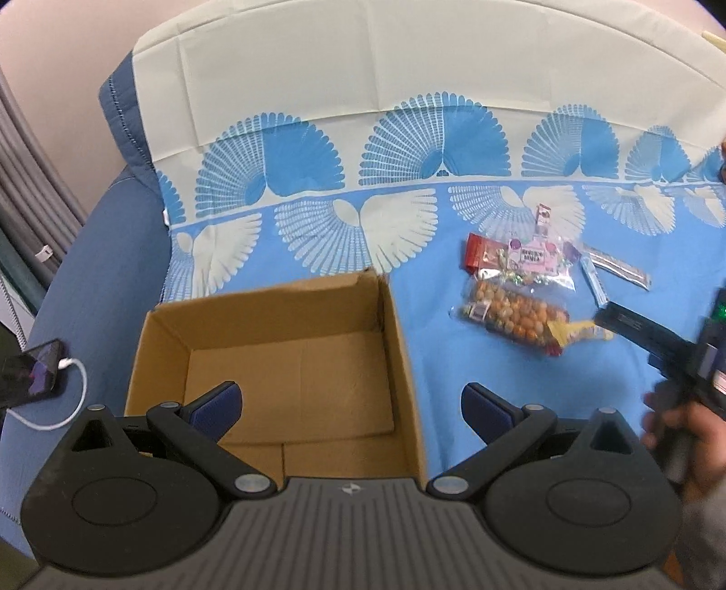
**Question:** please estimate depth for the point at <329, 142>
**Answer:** About 50.7 centimeters.

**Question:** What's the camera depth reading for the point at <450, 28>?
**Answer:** About 38.9 centimeters.

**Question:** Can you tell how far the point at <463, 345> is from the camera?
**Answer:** About 41.0 centimeters.

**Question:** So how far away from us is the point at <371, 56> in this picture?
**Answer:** About 42.4 centimeters.

